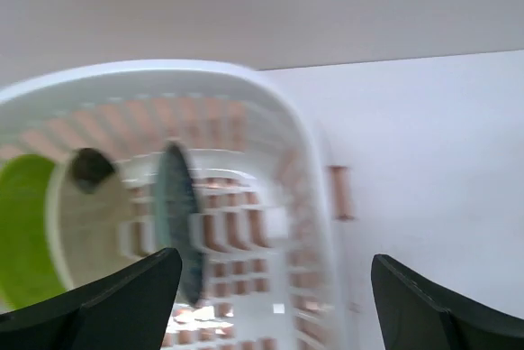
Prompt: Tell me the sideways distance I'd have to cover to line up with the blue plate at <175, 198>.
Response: About 3.9 in to the left.

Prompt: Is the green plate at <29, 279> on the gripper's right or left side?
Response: I'd say left.

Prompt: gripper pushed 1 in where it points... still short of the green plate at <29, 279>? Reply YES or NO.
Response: YES

